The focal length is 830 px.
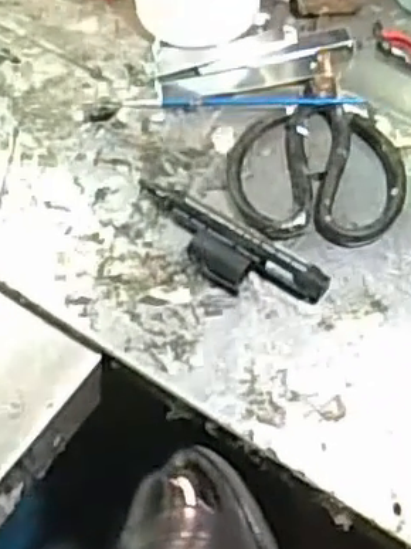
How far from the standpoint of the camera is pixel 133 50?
1.899ft

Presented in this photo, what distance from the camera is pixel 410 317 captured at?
1.513 ft

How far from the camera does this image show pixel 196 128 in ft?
1.741

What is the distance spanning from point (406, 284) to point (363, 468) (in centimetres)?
10.9

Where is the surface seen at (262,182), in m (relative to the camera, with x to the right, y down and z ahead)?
(0.035, -0.057, 0.508)

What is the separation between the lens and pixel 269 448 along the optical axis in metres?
0.426

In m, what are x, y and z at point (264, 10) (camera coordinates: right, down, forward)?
(0.043, -0.197, 0.601)

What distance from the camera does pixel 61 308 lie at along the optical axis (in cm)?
46.7

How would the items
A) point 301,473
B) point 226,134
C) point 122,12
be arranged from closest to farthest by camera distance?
point 301,473, point 226,134, point 122,12

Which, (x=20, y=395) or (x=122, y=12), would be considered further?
(x=122, y=12)

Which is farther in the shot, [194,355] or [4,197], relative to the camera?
[4,197]

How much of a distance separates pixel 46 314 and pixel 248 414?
0.409ft

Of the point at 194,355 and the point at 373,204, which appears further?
the point at 373,204

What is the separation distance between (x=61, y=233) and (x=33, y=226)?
1.9cm

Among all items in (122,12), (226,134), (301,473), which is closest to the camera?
(301,473)

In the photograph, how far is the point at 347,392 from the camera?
1.447ft

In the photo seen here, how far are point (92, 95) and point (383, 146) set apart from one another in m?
0.198

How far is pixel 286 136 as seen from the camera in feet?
1.719

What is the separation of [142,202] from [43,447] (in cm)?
14.7

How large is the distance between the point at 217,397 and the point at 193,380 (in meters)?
0.016

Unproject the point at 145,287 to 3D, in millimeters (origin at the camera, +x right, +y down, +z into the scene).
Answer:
(-33, 7, 472)

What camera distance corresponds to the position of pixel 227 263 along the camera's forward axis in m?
0.463

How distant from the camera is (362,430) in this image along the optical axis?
1.417 ft
